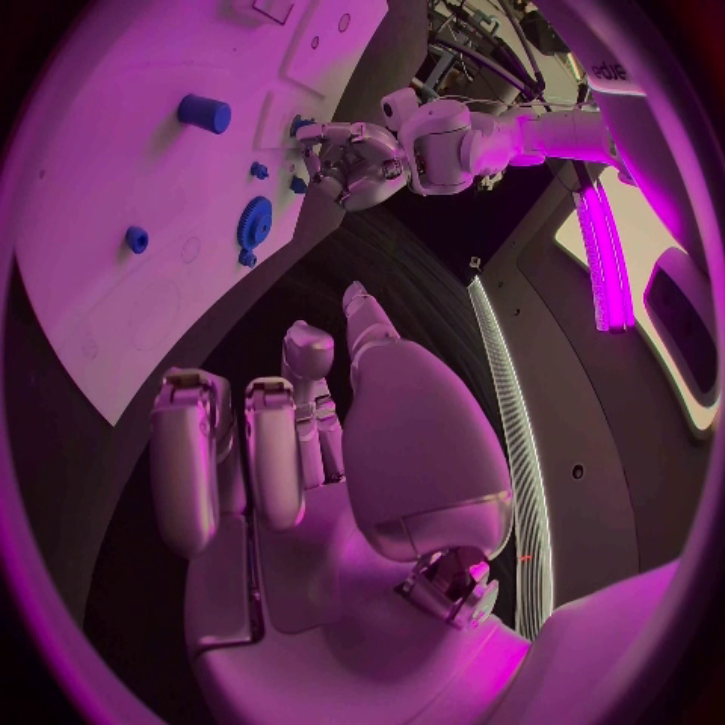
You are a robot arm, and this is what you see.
[request] In the actual world, the spot at (349, 249) is how far from the spot at (484, 307)?
[reply] 1.78 metres
[request] Can you tell how far the spot at (484, 307) is from the camera?
[reply] 2.11 metres
[request] In this picture, how far from the camera is the spot at (423, 298)?
[reply] 1.54 metres
[request] Could you estimate how far the spot at (192, 206) is from the camera?
[reply] 0.12 metres
